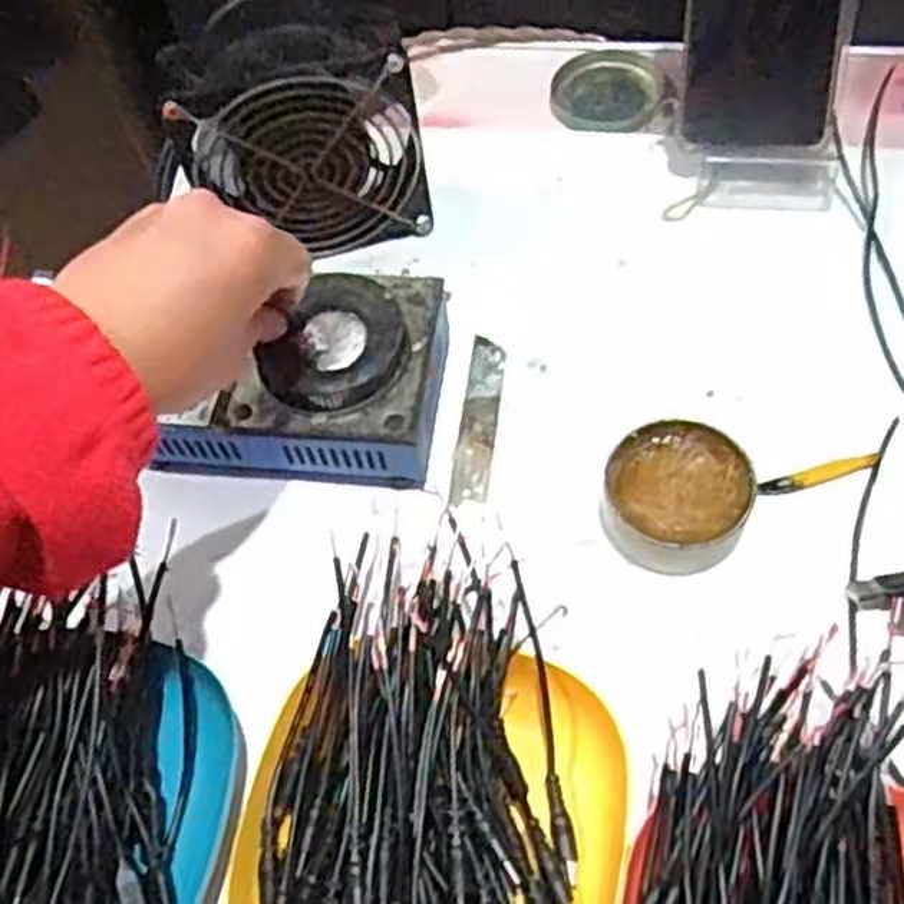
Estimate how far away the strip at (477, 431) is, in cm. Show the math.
Opposite edges: (486, 337), (459, 505)
Real size ≈ 8.4 cm
Size in the image = √((486 - 459)² + (505 - 337)²) = 170 px
Focal length ≈ 970 px
Depth = focal length × real size / size in the image = 970 × 8.4 / 170 = 47.9 cm
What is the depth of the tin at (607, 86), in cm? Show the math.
Opposite edges: (549, 92), (665, 91)
Real size ≈ 7.1 cm
Size in the image = √((665 - 549)² + (92 - 91)²) = 116 px
Depth = focal length × real size / size in the image = 970 × 7.1 / 116 = 59.4 cm
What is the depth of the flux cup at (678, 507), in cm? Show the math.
Opposite edges: (601, 497), (756, 497)
Real size ≈ 6.9 cm
Size in the image = 756 - 601 = 155 px
Depth = focal length × real size / size in the image = 970 × 6.9 / 155 = 43.2 cm
